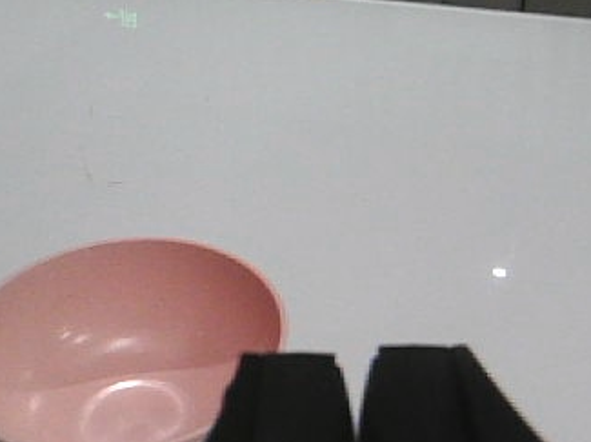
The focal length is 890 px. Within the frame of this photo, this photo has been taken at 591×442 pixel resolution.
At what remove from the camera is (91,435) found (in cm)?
40.2

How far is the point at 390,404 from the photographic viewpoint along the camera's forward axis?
0.331 ft

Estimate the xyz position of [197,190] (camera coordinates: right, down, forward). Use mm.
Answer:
(-63, -20, 582)

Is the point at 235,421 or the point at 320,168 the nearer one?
the point at 235,421

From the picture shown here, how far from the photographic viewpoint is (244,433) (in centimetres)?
9.5

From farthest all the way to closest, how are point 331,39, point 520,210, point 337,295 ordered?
point 331,39 > point 520,210 > point 337,295

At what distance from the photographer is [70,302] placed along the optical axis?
1.390 ft

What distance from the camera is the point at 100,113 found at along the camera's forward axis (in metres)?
0.668

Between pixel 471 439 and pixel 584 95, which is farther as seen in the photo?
pixel 584 95

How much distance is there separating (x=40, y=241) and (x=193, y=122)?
0.168 metres

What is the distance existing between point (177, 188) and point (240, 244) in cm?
7.8

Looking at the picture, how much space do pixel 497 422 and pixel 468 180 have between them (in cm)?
51.2

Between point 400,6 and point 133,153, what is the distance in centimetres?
36.5

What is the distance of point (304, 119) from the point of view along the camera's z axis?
26.22 inches

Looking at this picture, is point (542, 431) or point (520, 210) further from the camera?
point (520, 210)

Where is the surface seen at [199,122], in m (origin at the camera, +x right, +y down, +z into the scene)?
(-0.071, -0.072, 0.659)

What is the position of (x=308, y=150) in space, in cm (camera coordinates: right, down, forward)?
(0.9, -5.0, 62.7)

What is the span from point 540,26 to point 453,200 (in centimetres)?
33.0

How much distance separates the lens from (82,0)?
0.861 meters

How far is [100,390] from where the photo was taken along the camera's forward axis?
16.55 inches

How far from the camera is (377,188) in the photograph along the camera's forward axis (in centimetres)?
58.4

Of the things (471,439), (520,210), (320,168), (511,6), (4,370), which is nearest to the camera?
(471,439)

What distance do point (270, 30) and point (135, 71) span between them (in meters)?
0.144
